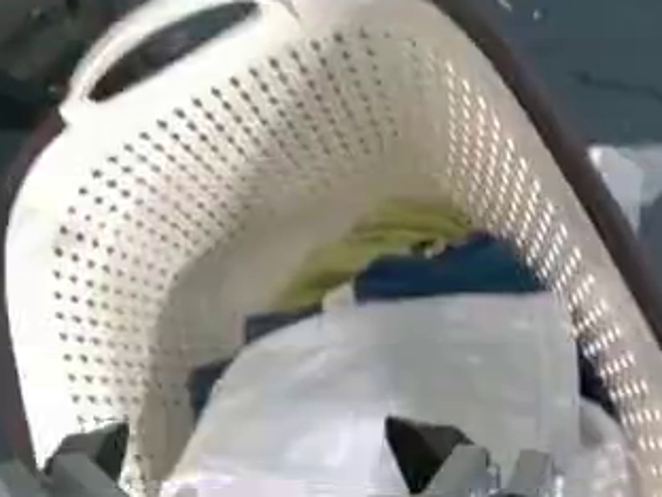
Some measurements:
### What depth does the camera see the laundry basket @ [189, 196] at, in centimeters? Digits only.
37.6

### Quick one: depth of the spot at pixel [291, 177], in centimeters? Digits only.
38.6

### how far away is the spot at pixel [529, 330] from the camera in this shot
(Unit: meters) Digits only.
0.305

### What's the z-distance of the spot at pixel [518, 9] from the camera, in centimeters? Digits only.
42.6

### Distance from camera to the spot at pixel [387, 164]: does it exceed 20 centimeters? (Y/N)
Y

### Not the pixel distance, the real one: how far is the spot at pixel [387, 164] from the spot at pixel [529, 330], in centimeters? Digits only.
12.2

